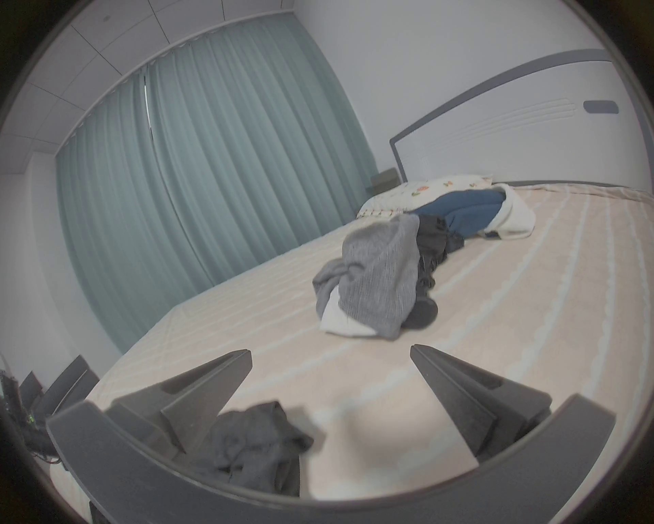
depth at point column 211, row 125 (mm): 1016
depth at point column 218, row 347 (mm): 330
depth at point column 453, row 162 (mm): 708
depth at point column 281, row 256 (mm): 1027
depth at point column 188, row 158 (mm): 1030
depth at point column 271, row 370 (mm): 222
